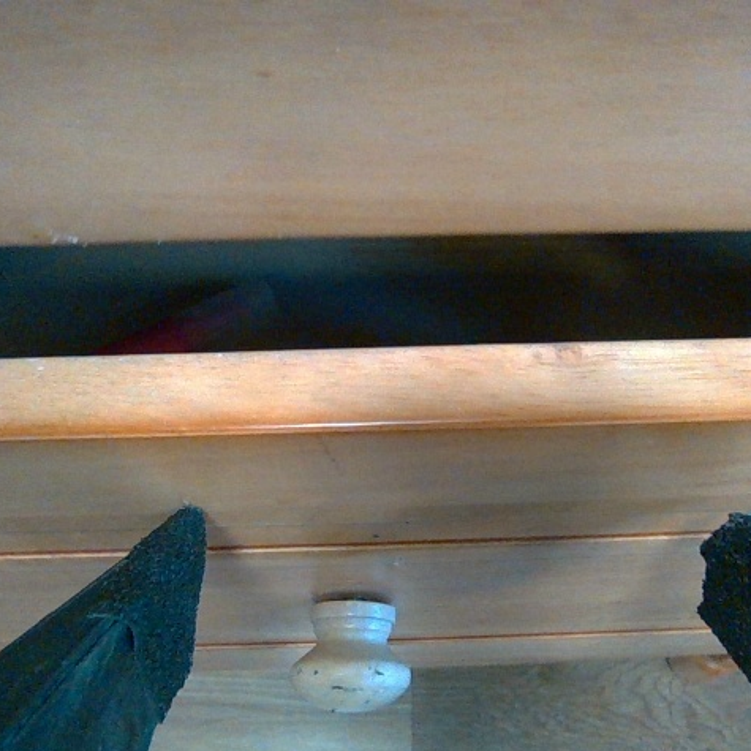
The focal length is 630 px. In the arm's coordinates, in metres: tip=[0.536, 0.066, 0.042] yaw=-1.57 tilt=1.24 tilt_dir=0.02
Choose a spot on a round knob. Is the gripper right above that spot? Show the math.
Round knob: at (353, 655)
Spot straight below the gripper: (449, 528)
Gap right in the picture ≈ -0.019 m
Gap up in the picture ≈ -0.008 m
Picture right, in the arm's axes = (cos(yaw), sin(yaw)) = (cos(-1.57), sin(-1.57)) = (0.001, -1.000)
Picture up, in the arm's axes = (-sin(yaw), cos(yaw)) = (1.000, 0.001)
Move = gap right * picture right + gap up * picture up = -0.019 * (0.001, -1.000) + (-0.008) * (1.000, 0.001) = (-0.008, 0.019) m
Target = tip + move = (0.536, 0.066) + (-0.008, 0.019) = (0.528, 0.085) m
Distance to move = sqrt((-0.008)^2 + 0.019^2) = 0.021 m
Lined up (within 0.02 m)? 0.021 >= 0.02, so no
